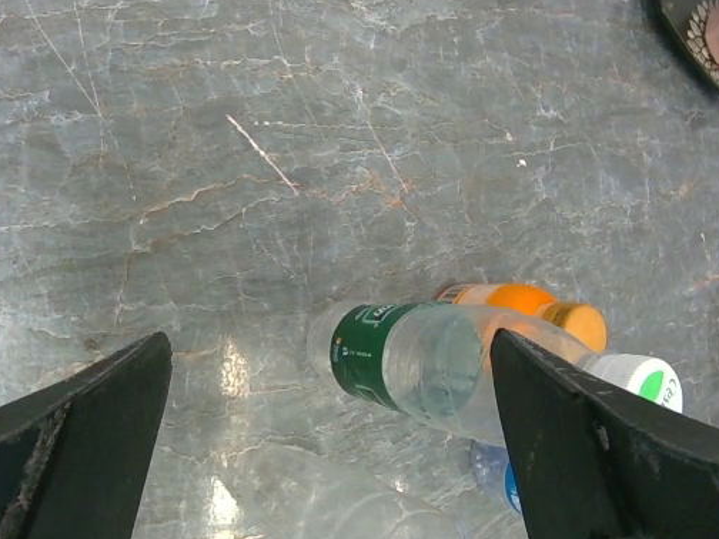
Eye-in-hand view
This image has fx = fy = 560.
- Is the spot at pixel (190, 127) less than 0.2 m away from where the picture was taken?
- Nope
- How much farther from the viewer is the spot at pixel (364, 6) than the spot at pixel (6, 267)? No need to be exact. Reply in plain English.
- 0.12 m, approximately.
- What distance separates the spot at pixel (190, 127) from the spot at pixel (515, 217)? No need to be exact. Reply in plain English.
- approx 0.27 m
- I wonder if the spot at pixel (308, 308) is further away from the camera than the spot at pixel (515, 217).
- Nope
- Distance from camera to the spot at pixel (527, 509): does it exceed 0.091 m?
- Yep
- Work out how far the spot at pixel (639, 371) is from the camera's viewpoint. No need to be exact. Reply in plain English.
- Depth: 0.19 m.
- Estimate, in the real 3D scene, the distance from the spot at pixel (364, 6) to the spot at pixel (6, 267). No need to be exact. Reply in plain English.
- About 0.29 m apart.
